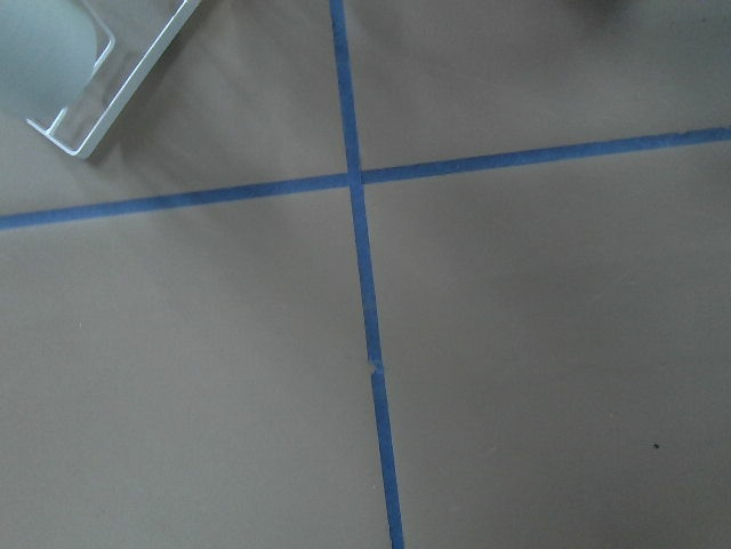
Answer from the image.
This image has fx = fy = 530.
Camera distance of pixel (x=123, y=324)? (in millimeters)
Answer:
It's about 384 millimeters away.
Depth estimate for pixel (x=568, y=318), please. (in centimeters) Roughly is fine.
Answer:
I'd estimate 38 centimeters.
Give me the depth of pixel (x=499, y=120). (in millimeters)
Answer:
Approximately 375 millimeters.
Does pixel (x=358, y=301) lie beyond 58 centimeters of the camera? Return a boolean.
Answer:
False
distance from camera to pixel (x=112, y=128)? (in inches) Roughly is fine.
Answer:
It's 15 inches away.
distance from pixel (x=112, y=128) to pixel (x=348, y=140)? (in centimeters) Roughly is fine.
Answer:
Best guess: 17 centimeters.
